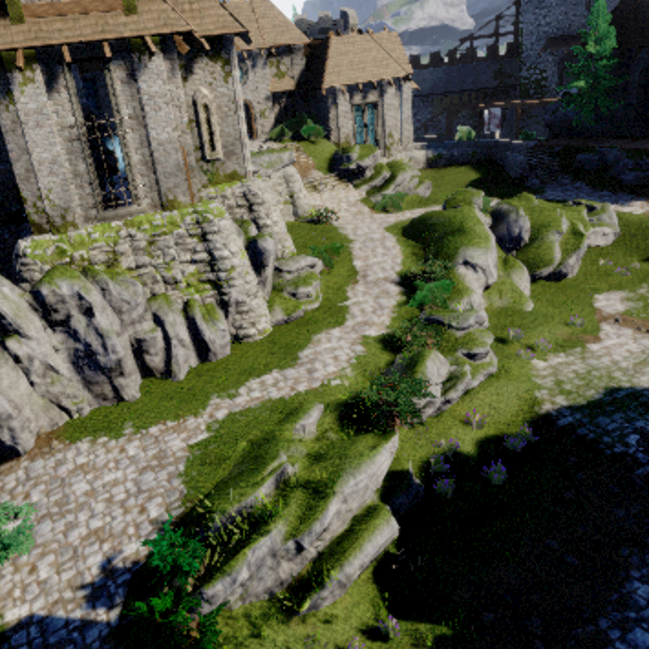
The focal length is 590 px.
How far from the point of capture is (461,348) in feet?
69.4

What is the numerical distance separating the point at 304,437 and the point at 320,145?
29.6 metres

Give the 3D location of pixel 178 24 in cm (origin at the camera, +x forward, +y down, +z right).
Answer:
(1863, -969, -478)

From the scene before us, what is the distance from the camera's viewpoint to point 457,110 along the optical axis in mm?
66487

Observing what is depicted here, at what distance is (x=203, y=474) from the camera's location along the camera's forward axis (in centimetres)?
1513

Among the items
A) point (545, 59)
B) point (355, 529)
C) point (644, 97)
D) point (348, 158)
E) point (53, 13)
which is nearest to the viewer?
point (355, 529)

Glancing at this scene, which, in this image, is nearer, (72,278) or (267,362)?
(72,278)

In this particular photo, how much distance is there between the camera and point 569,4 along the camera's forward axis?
58400 mm

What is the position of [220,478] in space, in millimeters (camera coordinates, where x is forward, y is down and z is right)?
(14966, 3980, -2743)

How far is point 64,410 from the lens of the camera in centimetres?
1807

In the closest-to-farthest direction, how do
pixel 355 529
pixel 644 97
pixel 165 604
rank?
pixel 165 604, pixel 355 529, pixel 644 97

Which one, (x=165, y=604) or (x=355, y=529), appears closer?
(x=165, y=604)

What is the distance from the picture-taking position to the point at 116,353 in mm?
18011

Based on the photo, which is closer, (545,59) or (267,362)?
(267,362)

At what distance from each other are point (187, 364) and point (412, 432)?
800cm

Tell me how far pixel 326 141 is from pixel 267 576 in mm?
34498

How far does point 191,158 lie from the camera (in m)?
20.5

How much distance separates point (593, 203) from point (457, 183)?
39.4 ft

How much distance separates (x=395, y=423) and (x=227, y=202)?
1250cm

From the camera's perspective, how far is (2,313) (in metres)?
17.2

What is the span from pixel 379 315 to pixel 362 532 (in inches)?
419

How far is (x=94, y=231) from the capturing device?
1944cm

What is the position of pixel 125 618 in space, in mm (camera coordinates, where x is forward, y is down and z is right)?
(12111, 6250, -4260)
